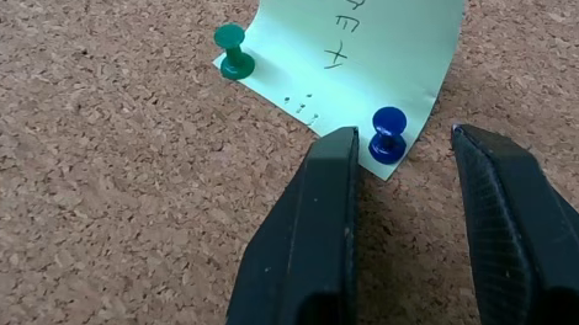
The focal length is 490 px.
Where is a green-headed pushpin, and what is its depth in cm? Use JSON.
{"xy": [238, 64], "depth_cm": 11.2}
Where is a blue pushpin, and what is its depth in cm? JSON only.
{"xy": [386, 147], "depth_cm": 10.2}
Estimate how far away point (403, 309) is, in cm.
8.9
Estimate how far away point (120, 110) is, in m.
0.106
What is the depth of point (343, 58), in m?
0.112
